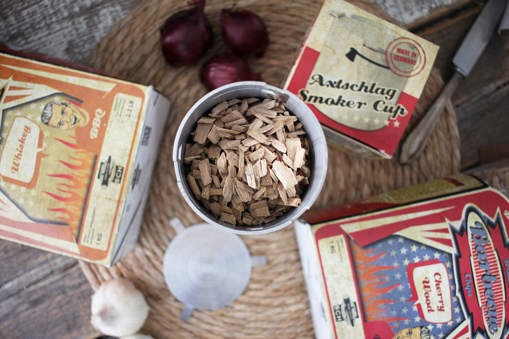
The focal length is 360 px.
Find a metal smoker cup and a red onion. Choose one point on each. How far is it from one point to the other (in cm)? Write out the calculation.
Metal smoker cup: pixel (258, 93), depth ≈ 24.1 cm
Red onion: pixel (226, 70), depth ≈ 28.7 cm
Difference in the image plane ≈ 3.8 cm
Depth difference = 28.7 - 24.1 = 4.6 cm
Distance = √(difference in the image plane² + depth difference²) = √(3.8² + 4.6²) = 6.0 cm
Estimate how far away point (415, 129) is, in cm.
31.0
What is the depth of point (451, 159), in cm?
32.2
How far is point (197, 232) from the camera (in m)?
0.310
